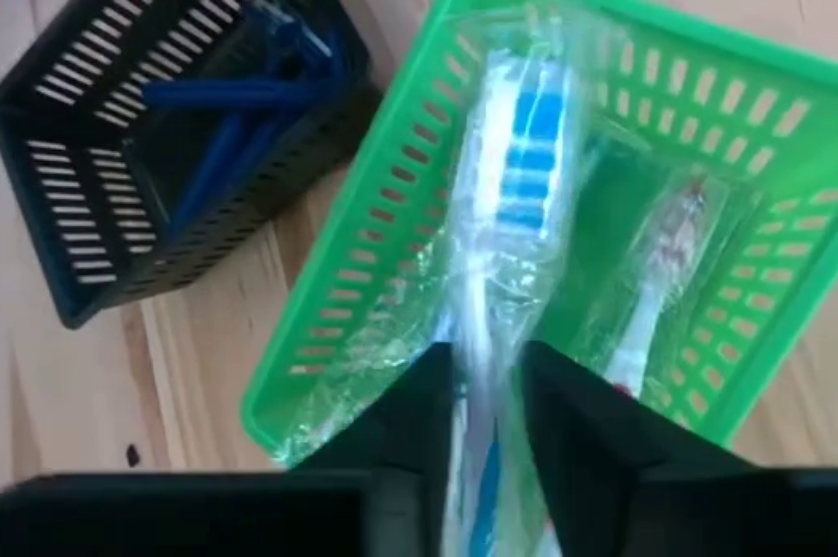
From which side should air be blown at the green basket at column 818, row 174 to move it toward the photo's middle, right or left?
right
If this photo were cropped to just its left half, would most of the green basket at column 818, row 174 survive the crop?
no
